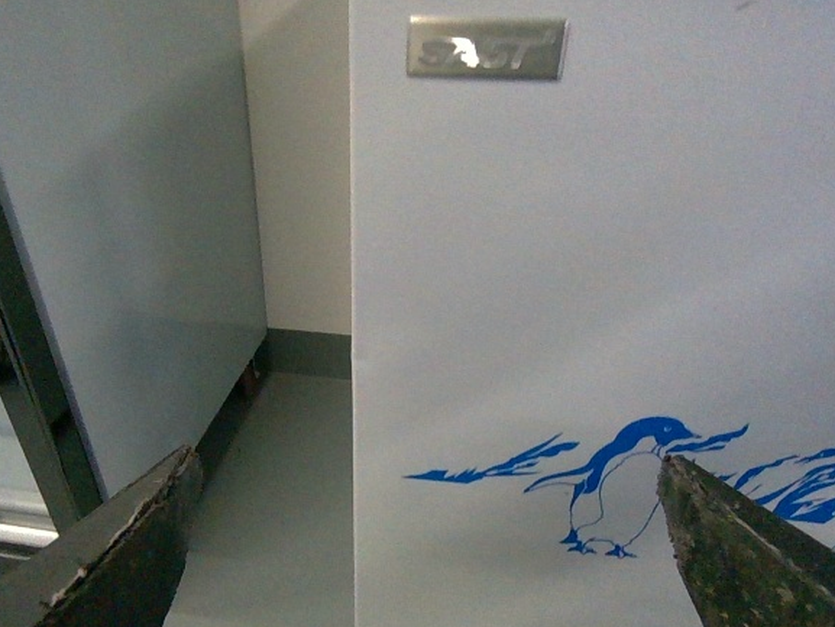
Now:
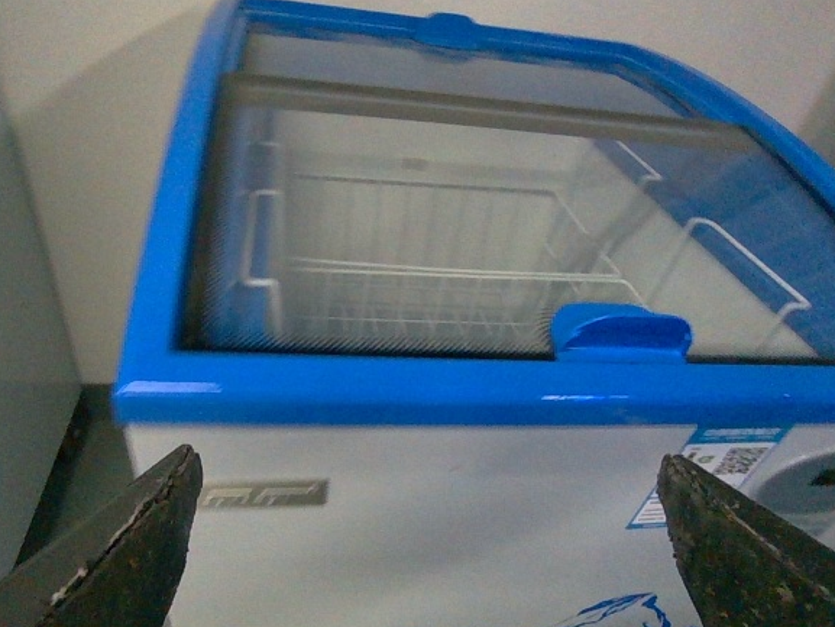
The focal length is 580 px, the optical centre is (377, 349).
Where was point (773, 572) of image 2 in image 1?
on the gripper
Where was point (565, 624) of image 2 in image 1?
hidden
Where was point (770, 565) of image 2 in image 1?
on the gripper
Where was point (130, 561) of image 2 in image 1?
on the gripper
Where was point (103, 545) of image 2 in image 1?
on the gripper
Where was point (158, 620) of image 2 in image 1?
on the gripper
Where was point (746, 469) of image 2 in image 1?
out of view
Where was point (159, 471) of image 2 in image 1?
on the gripper
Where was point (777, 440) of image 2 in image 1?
out of view
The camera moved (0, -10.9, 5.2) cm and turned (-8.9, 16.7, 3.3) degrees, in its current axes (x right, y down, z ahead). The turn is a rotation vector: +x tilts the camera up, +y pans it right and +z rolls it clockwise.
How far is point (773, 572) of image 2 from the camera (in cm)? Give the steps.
Same point in image 1: it moves with the camera, so can't triangulate
Estimated depth ≈ 7.5 cm
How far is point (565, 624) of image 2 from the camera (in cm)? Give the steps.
Same point in image 1: hidden, so can't triangulate
Estimated depth ≈ 48.2 cm
